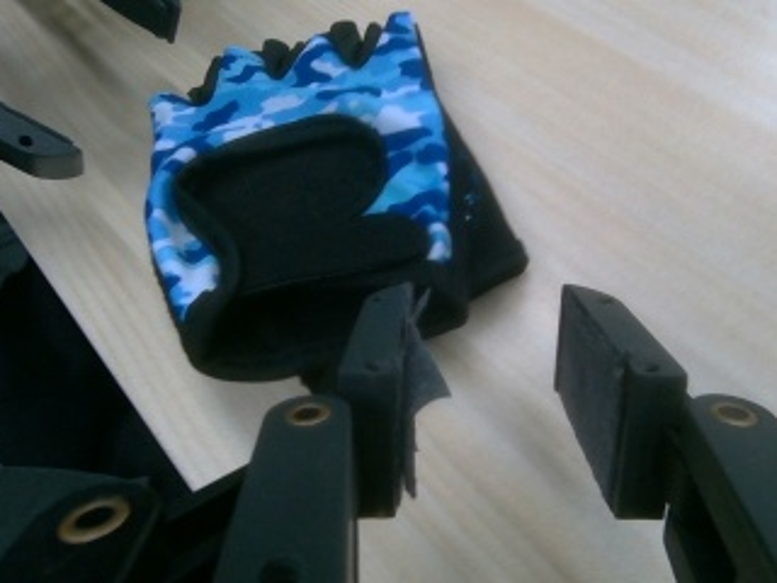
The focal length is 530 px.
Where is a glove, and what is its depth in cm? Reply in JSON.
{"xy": [319, 197], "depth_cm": 13.9}
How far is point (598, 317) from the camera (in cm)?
8.6
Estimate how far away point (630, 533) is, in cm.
12.0
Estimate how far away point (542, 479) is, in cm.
12.7
